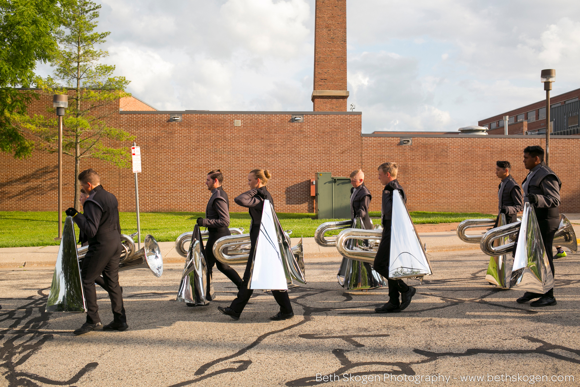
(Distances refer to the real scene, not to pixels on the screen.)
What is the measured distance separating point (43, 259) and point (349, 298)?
7.30 m

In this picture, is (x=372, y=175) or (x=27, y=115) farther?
(x=372, y=175)

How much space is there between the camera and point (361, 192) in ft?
21.2

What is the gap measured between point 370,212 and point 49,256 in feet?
43.9

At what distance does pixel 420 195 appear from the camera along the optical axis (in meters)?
21.4

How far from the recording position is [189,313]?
5496 millimetres

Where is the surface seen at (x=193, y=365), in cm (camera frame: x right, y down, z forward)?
(-85, 152, 377)

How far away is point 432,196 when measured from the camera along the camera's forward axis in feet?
70.5

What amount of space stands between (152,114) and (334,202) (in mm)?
10103

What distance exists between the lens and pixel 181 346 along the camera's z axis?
4.27 meters

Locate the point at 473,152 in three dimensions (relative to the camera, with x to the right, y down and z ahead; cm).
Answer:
(930, -209, 2166)

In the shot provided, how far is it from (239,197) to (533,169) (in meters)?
3.83

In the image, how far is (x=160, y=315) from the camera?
5387 mm

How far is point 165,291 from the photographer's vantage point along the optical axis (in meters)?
6.77

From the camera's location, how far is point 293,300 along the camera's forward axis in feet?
19.9

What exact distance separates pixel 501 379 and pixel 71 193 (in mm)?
21510

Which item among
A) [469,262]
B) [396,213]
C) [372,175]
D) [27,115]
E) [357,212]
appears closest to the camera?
[396,213]

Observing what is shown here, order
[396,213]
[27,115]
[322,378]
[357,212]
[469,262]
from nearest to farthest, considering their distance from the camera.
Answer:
[322,378]
[396,213]
[357,212]
[469,262]
[27,115]

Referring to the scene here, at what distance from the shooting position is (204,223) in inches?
214

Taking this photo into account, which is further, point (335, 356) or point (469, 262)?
point (469, 262)

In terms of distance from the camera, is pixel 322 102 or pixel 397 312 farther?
pixel 322 102

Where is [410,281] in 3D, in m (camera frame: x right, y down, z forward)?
(2.09, 1.53, 7.39)

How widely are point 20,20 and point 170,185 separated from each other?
361 inches
